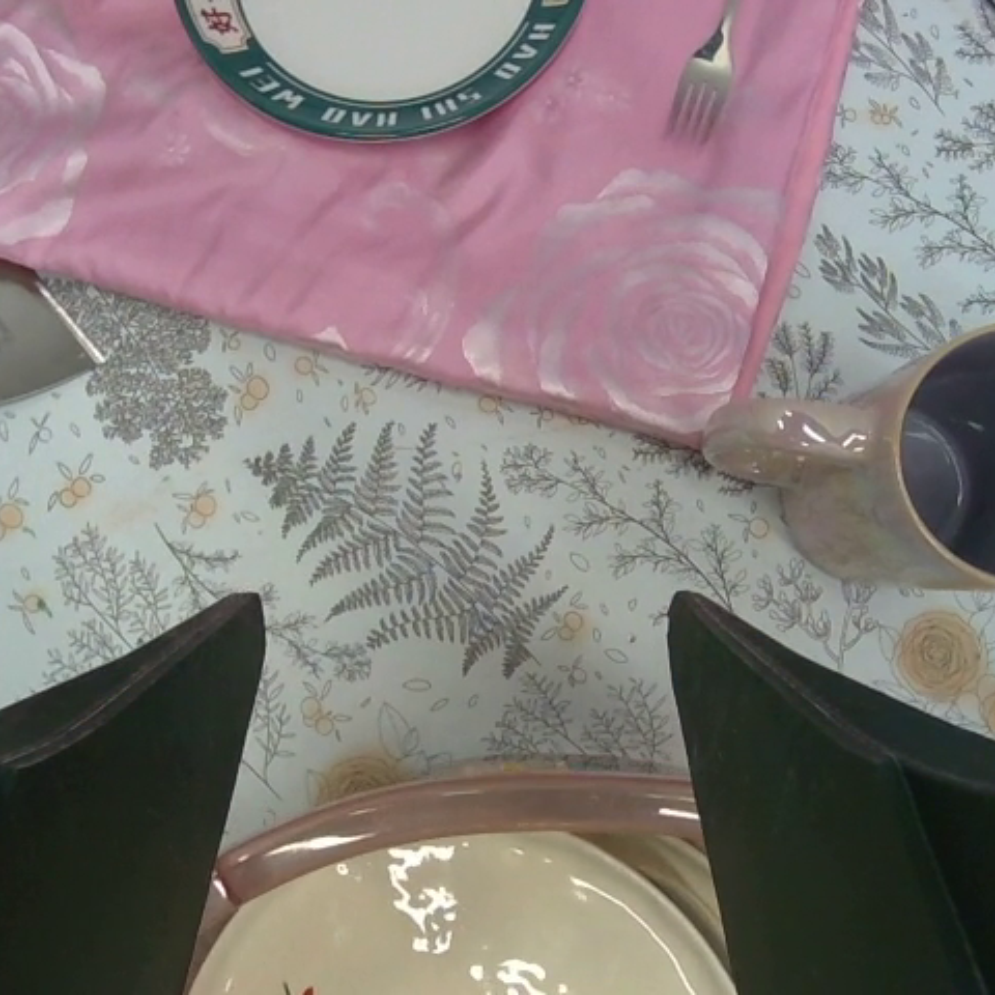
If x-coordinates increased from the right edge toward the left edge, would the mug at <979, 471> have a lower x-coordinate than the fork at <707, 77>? Yes
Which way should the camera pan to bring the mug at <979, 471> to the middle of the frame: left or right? Right
